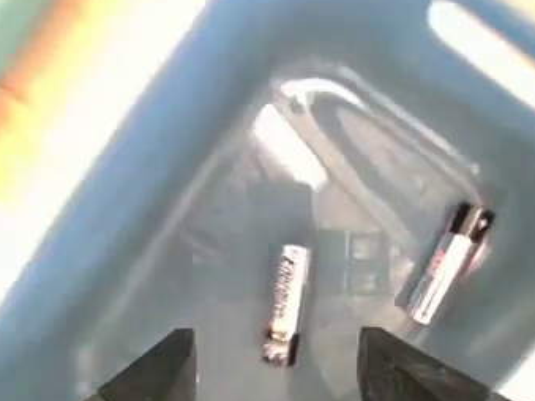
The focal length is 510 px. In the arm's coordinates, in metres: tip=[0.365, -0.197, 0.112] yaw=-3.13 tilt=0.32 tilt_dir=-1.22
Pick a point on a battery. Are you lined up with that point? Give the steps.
Battery: pixel (292, 262)
Going straight down, the gripper lands at: (276, 295)
Offset right in the image: about 0.006 m
Offset up in the image: about 0.014 m
Image right, in the arm's axes = (cos(yaw), sin(yaw)) = (cos(-3.13), sin(-3.13)) = (-1.000, -0.012)
Image up, in the arm's axes = (-sin(yaw), cos(yaw)) = (0.012, -1.000)
Move = offset right * image right + offset up * image up = 0.006 * (-1.000, -0.012) + 0.014 * (0.012, -1.000) = (-0.006, -0.014) m
Target = tip + move = (0.365, -0.197) + (-0.006, -0.014) = (0.359, -0.211) m
Distance to move = sqrt((-0.006)^2 + (-0.014)^2) = 0.015 m
Lined up (within 0.02 m)? 0.015 < 0.02, so yes
